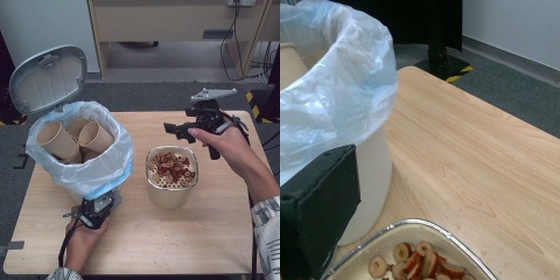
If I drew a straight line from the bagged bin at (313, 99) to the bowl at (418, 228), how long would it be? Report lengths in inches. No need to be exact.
roughly 5 inches
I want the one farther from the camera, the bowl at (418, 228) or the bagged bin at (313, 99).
the bowl
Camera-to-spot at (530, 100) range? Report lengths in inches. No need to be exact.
roughly 55 inches
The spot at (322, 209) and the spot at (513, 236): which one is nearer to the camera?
the spot at (322, 209)
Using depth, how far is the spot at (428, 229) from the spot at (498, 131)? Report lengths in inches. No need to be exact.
roughly 11 inches
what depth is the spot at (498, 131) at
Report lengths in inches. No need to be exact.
roughly 18 inches
